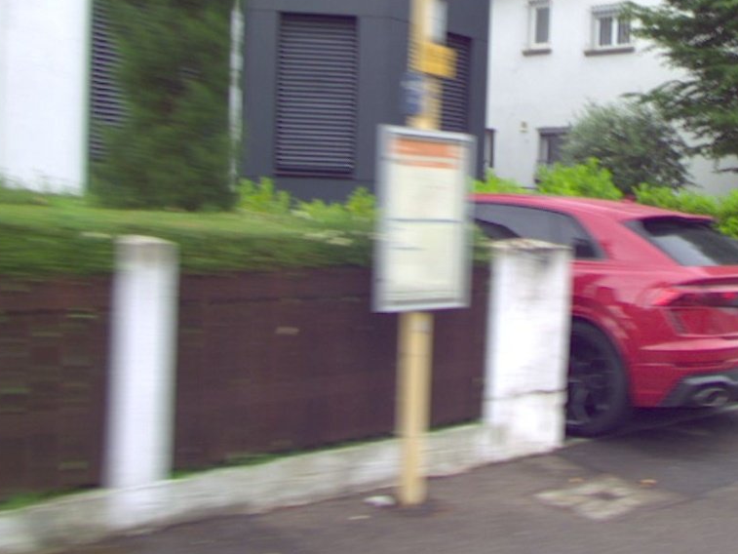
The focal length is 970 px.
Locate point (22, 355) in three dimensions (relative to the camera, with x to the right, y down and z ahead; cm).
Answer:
(-139, 30, 409)

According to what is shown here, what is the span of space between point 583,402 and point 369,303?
2451 millimetres

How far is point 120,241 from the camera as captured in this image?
4.27 m

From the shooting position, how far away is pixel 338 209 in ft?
17.2

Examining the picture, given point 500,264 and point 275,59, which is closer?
point 500,264

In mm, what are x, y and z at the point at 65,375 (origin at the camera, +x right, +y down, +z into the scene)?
(-1241, 388, 4134)

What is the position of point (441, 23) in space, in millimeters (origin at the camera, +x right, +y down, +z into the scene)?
(373, -1235, 4880)

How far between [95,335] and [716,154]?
16131 millimetres

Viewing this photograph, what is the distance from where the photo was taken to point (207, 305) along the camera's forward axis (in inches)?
195

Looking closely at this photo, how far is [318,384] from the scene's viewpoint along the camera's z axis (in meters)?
5.03

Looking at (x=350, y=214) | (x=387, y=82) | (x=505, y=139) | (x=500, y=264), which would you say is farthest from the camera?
(x=505, y=139)

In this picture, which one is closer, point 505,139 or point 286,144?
point 286,144

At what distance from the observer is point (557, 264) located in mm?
6096

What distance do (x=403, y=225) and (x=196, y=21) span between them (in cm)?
190

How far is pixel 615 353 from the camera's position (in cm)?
634

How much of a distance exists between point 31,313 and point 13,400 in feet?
1.21

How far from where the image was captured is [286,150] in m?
13.6

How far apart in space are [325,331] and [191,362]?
29.8 inches

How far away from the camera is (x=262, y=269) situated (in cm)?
470

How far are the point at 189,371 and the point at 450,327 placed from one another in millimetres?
1731

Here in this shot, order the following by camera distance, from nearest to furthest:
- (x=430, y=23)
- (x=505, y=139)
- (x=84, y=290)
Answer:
(x=84, y=290) → (x=430, y=23) → (x=505, y=139)

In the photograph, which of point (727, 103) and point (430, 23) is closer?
point (430, 23)

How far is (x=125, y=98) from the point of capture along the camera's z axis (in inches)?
232
